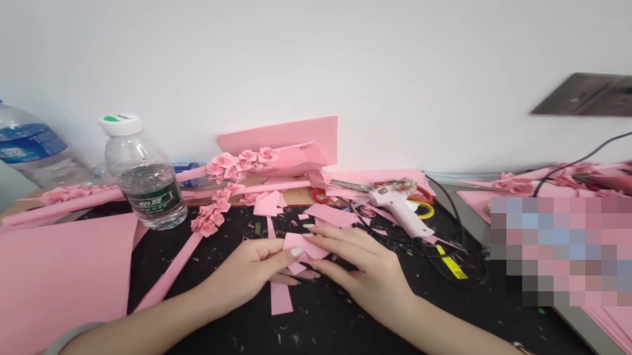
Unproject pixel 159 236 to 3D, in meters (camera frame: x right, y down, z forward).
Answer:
(-0.229, 0.116, 0.301)

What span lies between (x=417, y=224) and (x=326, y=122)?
0.826ft

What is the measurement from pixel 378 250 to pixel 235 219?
0.216 metres

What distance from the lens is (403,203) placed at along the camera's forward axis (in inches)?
15.47

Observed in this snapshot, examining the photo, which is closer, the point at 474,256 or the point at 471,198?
the point at 474,256

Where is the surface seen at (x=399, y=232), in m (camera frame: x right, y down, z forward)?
(0.129, 0.114, 0.392)

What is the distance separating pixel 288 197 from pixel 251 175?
0.100 m

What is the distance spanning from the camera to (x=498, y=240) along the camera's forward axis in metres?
0.416

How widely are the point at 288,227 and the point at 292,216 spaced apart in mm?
27

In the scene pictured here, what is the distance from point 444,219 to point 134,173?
49.1 centimetres

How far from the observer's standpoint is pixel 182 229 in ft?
1.044

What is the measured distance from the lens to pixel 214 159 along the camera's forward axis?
31.9 centimetres

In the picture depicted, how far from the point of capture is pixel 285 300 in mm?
273

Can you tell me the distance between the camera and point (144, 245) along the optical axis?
0.941ft

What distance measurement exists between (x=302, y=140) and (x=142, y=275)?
33.6 cm

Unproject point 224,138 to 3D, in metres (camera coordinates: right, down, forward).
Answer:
(-0.153, -0.086, 0.335)

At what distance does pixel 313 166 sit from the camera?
0.393m

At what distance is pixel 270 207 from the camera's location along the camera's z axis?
14.60 inches

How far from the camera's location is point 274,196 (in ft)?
1.262
